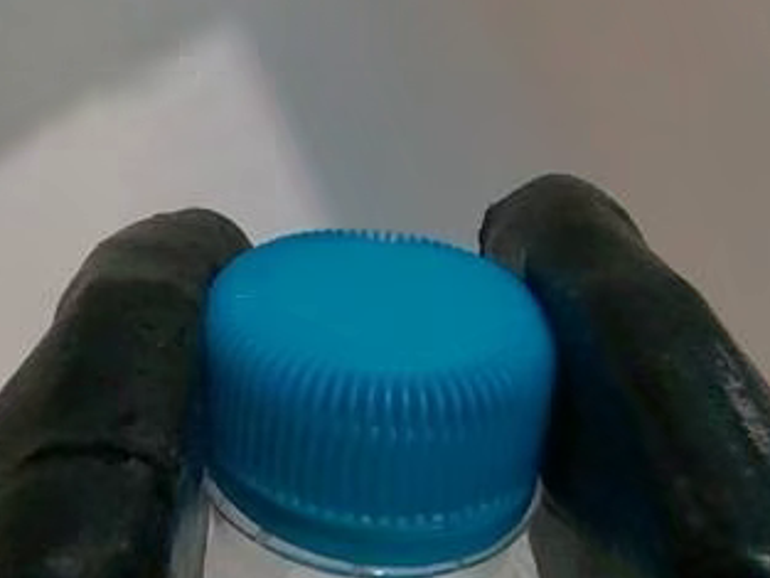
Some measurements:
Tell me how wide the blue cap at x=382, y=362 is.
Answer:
My estimate is 1.0 inches.
